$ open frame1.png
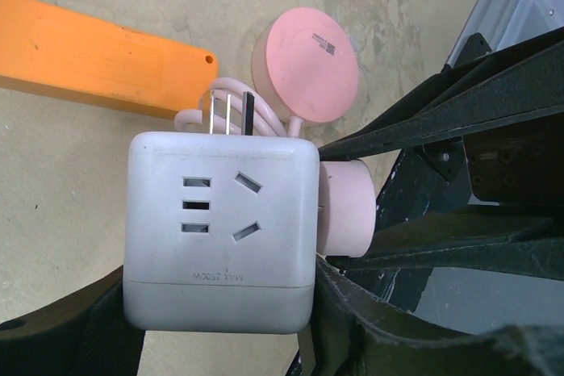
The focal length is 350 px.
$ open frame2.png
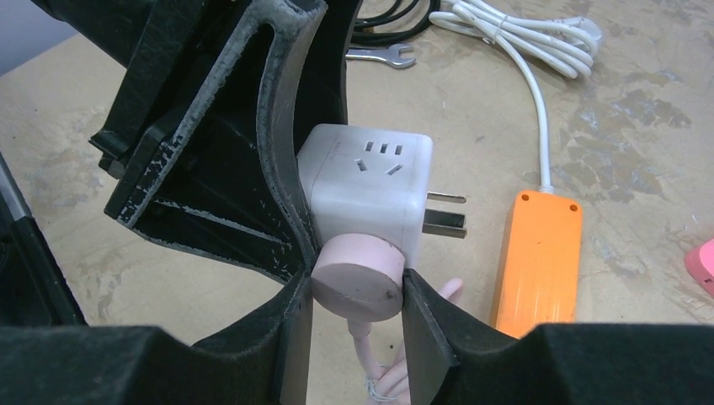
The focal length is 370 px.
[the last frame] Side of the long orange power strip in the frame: right.
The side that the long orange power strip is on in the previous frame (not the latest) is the left.
